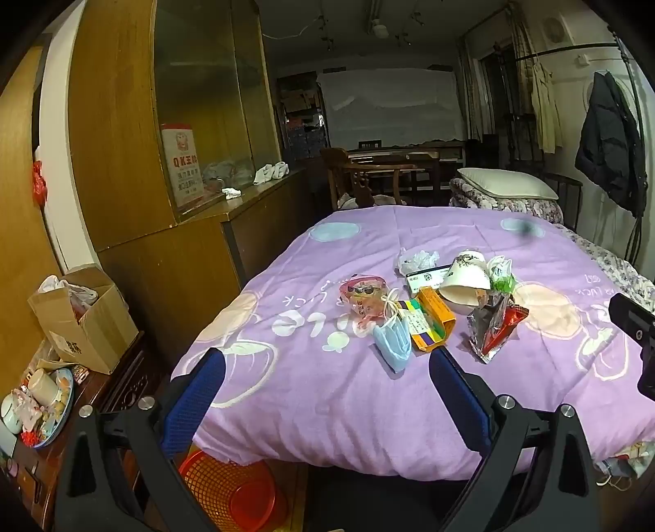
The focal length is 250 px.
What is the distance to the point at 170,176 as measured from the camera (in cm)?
51.2

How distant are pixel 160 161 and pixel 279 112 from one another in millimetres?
3249

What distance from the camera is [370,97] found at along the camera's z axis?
107.94 inches

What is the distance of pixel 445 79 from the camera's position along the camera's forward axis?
2.425m

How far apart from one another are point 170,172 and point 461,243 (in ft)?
2.478

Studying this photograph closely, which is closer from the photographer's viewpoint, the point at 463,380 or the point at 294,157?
the point at 463,380

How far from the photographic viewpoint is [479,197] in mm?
1214

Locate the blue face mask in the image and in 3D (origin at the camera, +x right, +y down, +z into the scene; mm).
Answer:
(394, 342), at (82, 81, 302)

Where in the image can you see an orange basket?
(229,491)

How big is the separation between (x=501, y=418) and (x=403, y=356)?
0.237 m

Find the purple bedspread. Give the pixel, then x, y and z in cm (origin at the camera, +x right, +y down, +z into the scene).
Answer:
(311, 393), at (-2.1, 14.1, 28.5)

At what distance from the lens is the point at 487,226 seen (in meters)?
0.639

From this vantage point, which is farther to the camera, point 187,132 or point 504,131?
point 504,131

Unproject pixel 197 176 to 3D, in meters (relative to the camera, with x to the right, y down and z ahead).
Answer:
(-0.395, -0.305, 0.642)

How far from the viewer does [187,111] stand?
21.54 inches

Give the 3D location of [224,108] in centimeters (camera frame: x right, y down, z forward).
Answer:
(-41.8, -67.6, 77.4)

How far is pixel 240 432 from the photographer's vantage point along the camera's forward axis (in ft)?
0.849

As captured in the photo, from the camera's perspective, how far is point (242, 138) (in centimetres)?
94.1

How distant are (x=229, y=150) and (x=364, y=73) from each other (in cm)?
302.4
